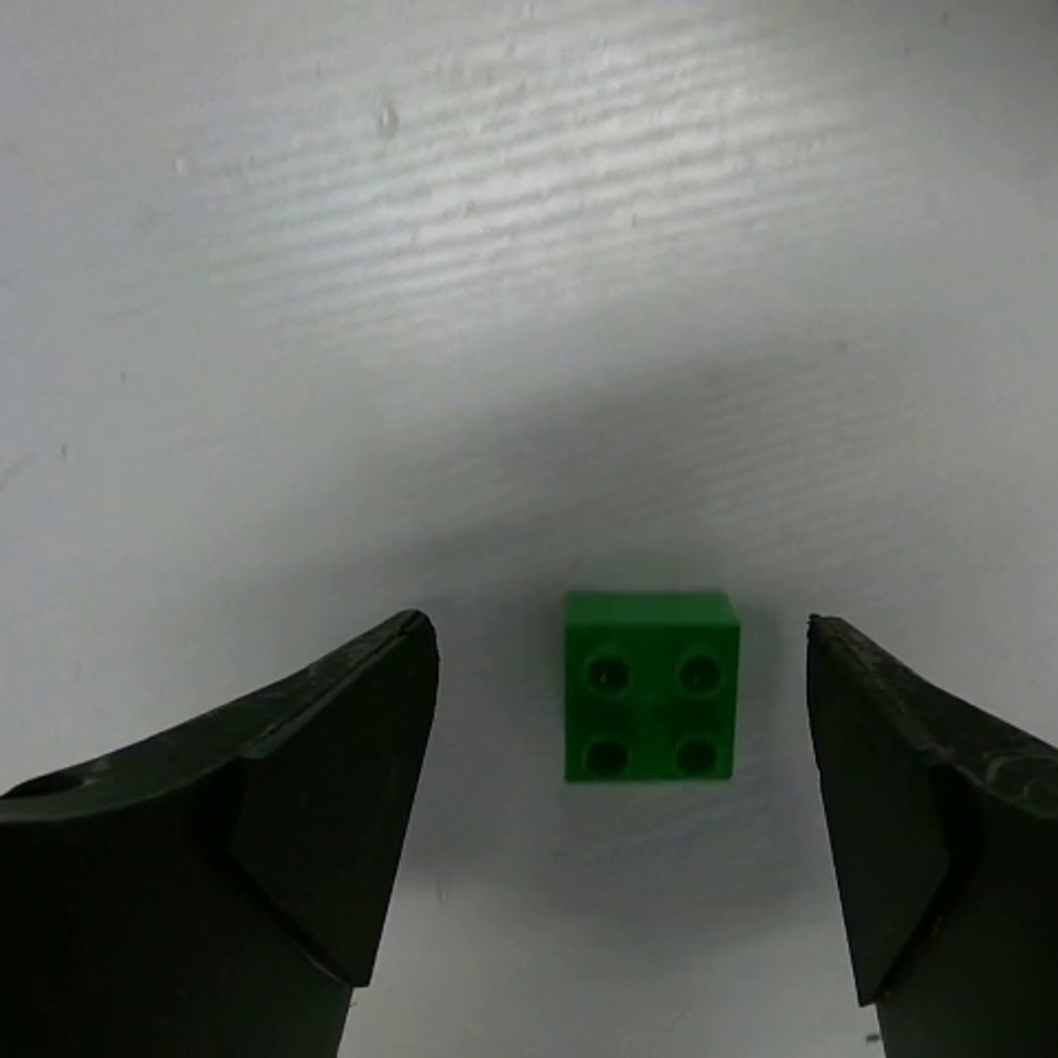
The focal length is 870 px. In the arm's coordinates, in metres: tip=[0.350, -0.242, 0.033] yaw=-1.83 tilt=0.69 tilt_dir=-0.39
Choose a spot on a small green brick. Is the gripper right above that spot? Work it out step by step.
Small green brick: pixel (653, 655)
Where the gripper would land: (617, 629)
Error right in the picture ≈ 0.007 m
Error up in the picture ≈ -0.005 m
Picture right, in the arm's axes = (cos(yaw), sin(yaw)) = (cos(-1.83), sin(-1.83)) = (-0.256, -0.967)
Picture up, in the arm's axes = (-sin(yaw), cos(yaw)) = (0.967, -0.256)
Move = error right × picture right + error up × picture up = 0.007 × (-0.256, -0.967) + (-0.005) × (0.967, -0.256) = (-0.007, -0.005) m
Target = tip + move = (0.350, -0.242) + (-0.007, -0.005) = (0.343, -0.247) m
Length of the move = √((-0.007)² + (-0.005)²) = 0.009 m
Lined up (within 0.02 m)? 0.009 < 0.02, so yes
